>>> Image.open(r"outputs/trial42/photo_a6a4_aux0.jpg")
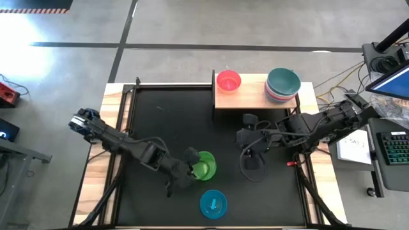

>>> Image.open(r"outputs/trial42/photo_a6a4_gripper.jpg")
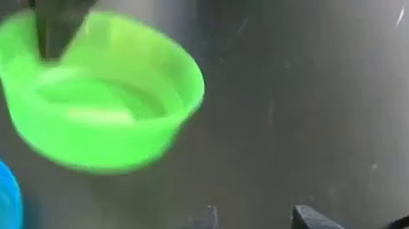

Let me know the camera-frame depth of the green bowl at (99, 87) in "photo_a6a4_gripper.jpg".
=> 27.6 cm.
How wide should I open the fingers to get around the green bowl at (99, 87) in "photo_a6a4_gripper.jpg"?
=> 10.6 cm.
